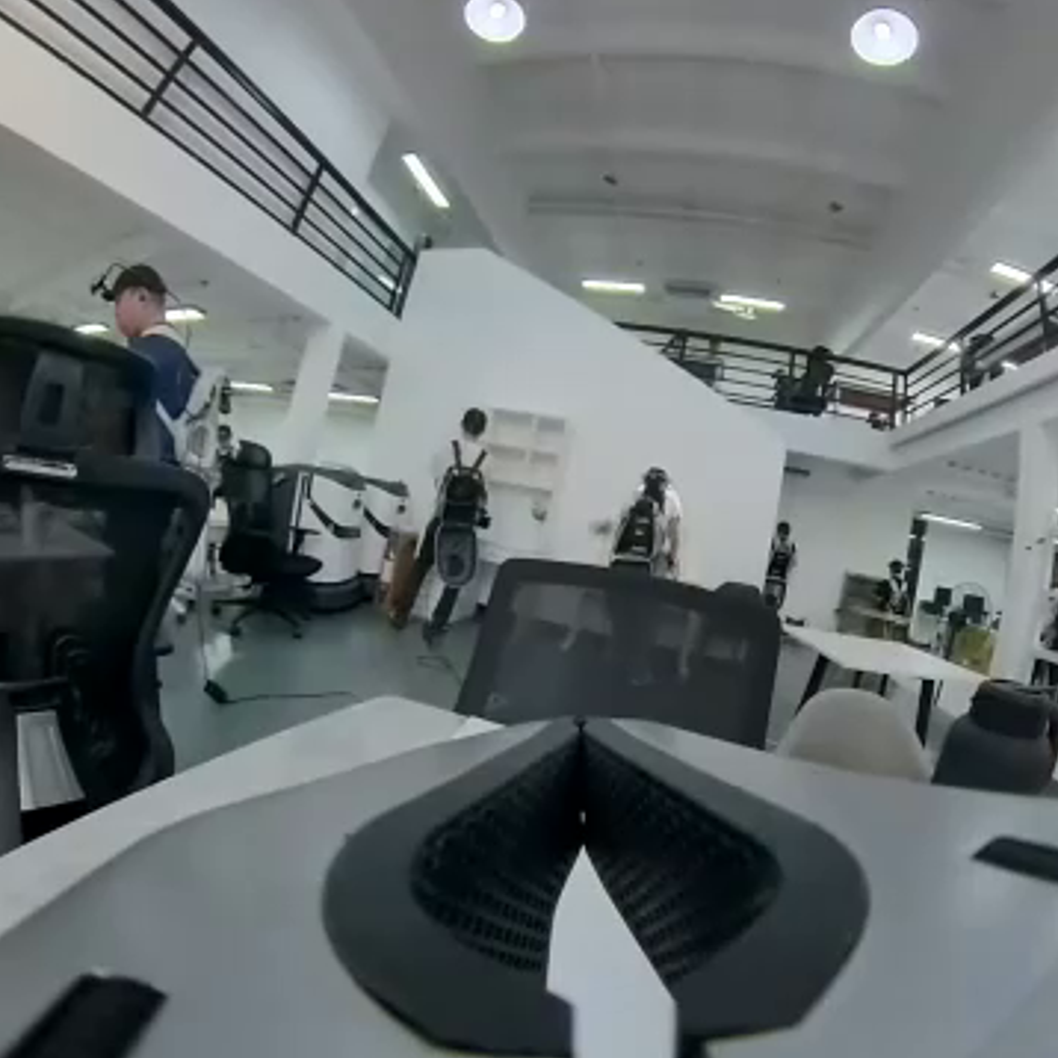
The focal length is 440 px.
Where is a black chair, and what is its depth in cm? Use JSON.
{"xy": [619, 648], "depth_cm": 65.7}
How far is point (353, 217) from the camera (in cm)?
327.5
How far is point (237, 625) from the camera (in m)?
2.231
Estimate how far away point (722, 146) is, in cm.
408.6
